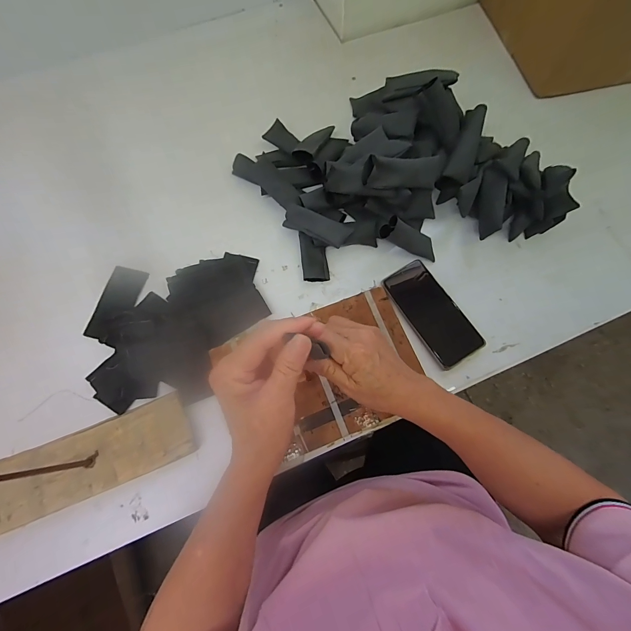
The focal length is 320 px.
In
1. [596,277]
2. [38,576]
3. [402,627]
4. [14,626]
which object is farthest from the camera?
[14,626]

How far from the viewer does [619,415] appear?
3.792ft

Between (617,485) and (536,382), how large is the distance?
0.416 metres

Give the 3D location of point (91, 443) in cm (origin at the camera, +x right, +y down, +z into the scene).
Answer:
(-29.4, 16.8, 41.7)

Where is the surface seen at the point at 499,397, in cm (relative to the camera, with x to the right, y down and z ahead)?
(68.7, 30.6, 118.6)

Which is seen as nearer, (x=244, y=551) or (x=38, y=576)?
(x=244, y=551)

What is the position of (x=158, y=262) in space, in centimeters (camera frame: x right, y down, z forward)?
(-25.2, -8.5, 51.0)

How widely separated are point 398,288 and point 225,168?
36.1 centimetres

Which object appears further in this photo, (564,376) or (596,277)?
(564,376)

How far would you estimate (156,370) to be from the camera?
455 millimetres

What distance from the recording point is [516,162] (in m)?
0.474

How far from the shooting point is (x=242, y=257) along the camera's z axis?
50.2 centimetres

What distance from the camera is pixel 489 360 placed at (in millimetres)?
465

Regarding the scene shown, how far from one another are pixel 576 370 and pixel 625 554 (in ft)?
4.001

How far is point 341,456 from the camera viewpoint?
3.562 feet

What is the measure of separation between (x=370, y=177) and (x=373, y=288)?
0.512 feet

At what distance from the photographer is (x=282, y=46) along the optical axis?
2.166 ft

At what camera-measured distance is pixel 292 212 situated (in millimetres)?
490

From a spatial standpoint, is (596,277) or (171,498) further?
(596,277)

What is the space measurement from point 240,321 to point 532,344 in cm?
44.4

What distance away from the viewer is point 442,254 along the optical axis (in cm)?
50.7

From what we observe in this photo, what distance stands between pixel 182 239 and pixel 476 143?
47.7cm

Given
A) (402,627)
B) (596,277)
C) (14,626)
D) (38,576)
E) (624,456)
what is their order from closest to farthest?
1. (402,627)
2. (38,576)
3. (596,277)
4. (14,626)
5. (624,456)
